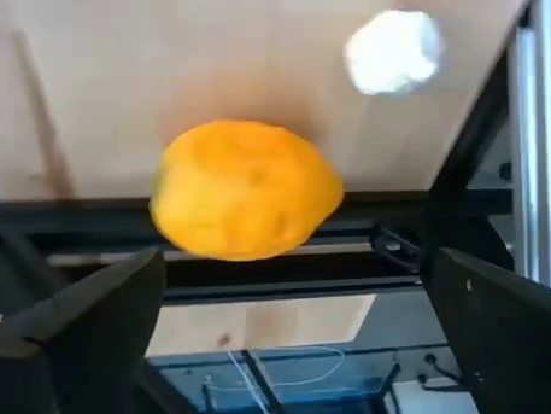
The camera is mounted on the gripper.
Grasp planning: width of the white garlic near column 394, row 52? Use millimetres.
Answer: Best guess: 35 millimetres.
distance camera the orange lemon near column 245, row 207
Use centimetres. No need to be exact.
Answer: I'd say 14 centimetres.
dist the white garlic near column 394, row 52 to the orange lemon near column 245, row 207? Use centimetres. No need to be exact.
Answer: They're about 7 centimetres apart.
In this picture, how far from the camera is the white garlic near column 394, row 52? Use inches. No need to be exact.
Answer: 5 inches from the camera.
